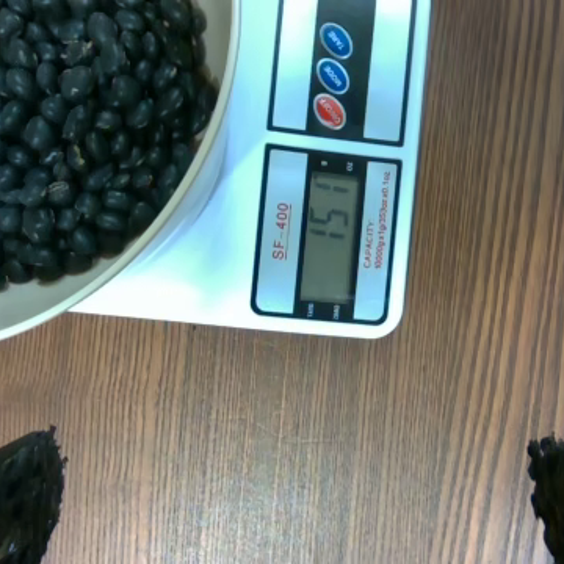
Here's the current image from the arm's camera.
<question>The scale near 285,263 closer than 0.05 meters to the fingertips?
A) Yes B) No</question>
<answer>B</answer>
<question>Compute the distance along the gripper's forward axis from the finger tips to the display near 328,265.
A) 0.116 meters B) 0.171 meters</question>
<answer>A</answer>
